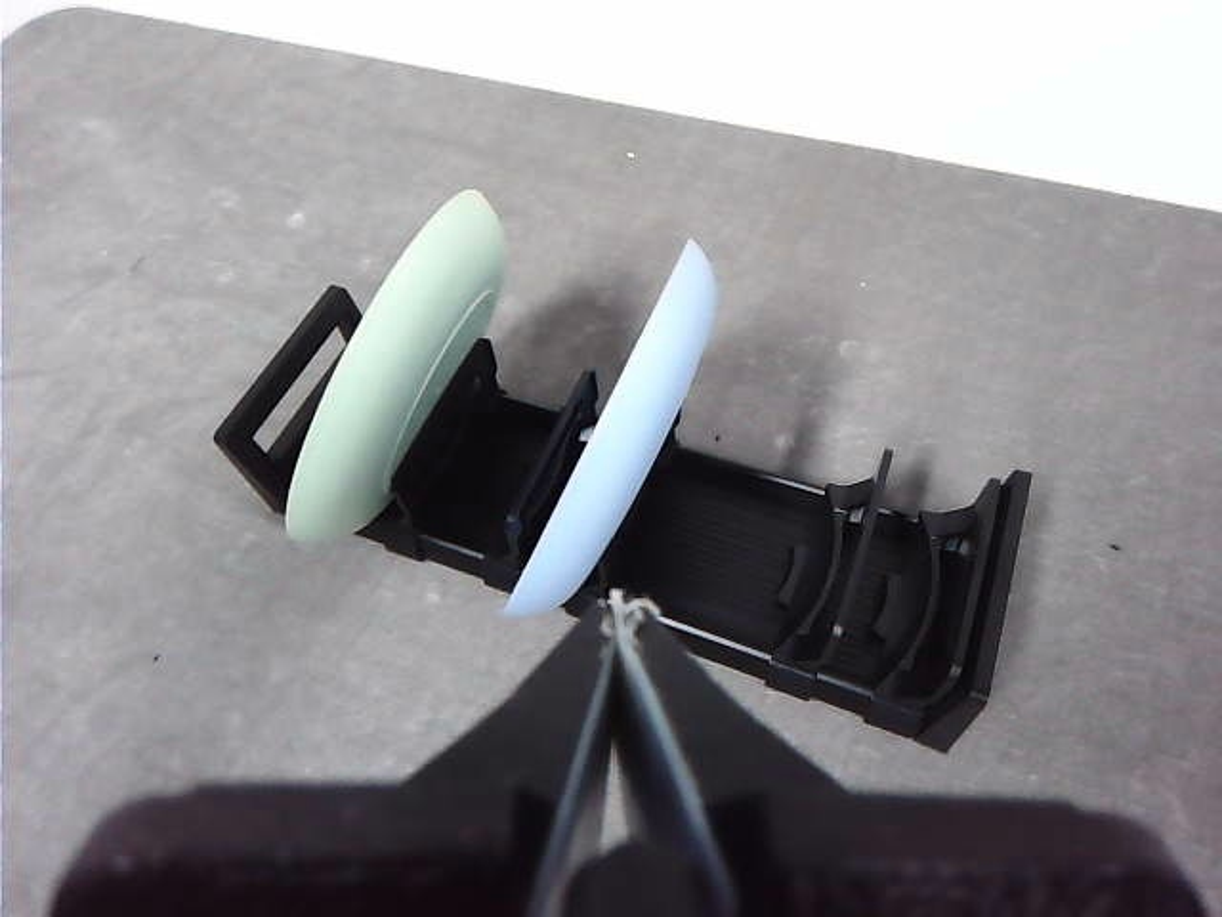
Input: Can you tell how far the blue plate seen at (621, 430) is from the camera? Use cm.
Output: 30.9 centimeters.
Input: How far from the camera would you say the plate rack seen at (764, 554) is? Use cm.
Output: Close to 47.2 centimeters.
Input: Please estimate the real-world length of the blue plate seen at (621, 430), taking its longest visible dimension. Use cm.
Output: I'd guess 15.8 centimeters.
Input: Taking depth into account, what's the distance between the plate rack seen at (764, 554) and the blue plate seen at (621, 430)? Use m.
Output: They're about 0.192 meters apart.
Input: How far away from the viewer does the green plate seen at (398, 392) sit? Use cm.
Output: Roughly 37.2 centimeters.
